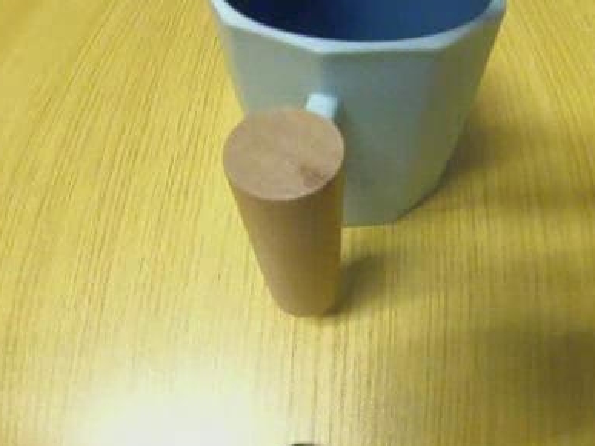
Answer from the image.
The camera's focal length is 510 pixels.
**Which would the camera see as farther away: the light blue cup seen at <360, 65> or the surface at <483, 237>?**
the surface at <483, 237>

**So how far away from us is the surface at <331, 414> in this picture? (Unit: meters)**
0.156 m

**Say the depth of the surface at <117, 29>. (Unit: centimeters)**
25.5 cm

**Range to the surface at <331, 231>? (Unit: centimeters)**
10.4 cm

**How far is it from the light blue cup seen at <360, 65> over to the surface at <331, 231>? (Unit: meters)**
0.042 m

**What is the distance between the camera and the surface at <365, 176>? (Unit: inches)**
5.9 in

